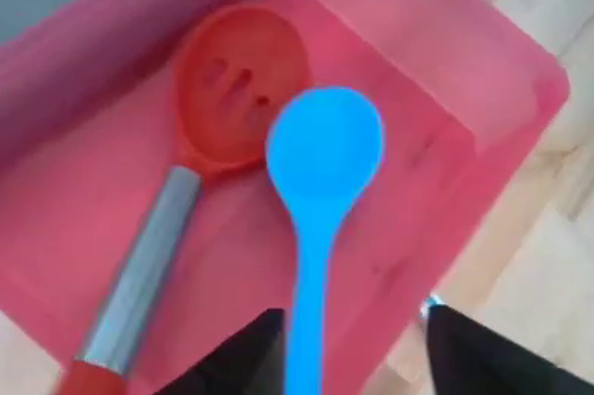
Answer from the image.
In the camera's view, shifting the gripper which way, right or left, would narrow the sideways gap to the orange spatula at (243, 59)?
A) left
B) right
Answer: A) left
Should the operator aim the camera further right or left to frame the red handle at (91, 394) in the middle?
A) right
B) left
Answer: B) left
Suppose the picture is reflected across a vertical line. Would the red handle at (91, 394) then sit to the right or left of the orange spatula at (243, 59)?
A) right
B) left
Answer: A) right
